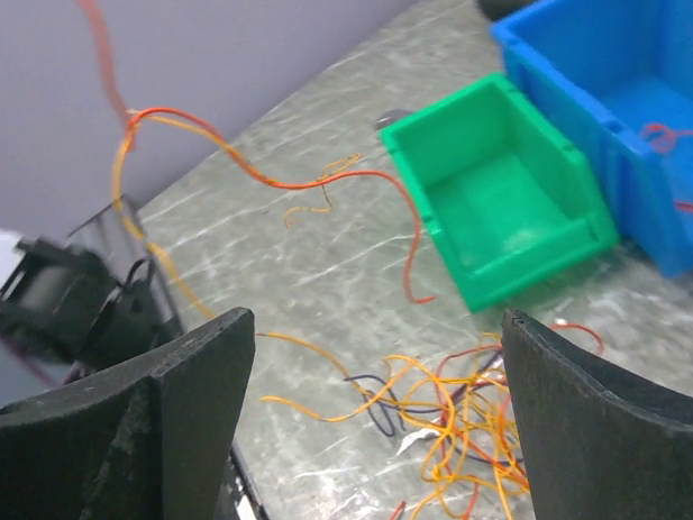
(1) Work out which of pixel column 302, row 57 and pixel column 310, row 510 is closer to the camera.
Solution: pixel column 310, row 510
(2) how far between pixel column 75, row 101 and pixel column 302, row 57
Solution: 11.9 in
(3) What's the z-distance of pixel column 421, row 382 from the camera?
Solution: 14.5 in
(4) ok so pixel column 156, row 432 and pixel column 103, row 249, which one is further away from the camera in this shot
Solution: pixel column 103, row 249
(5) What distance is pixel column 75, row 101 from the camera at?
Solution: 24.6 in
